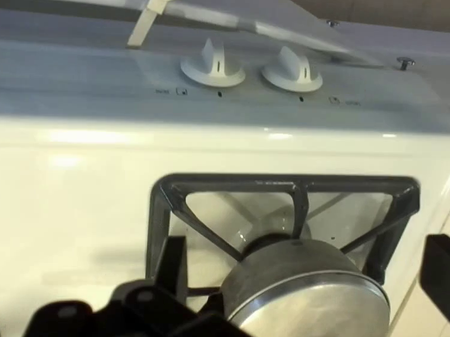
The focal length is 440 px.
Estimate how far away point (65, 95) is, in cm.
33.7
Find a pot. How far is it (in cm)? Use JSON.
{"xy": [301, 299], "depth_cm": 34.7}
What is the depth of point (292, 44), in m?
0.483
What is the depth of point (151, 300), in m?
0.112
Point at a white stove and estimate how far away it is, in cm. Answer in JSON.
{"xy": [54, 117], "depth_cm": 31.8}
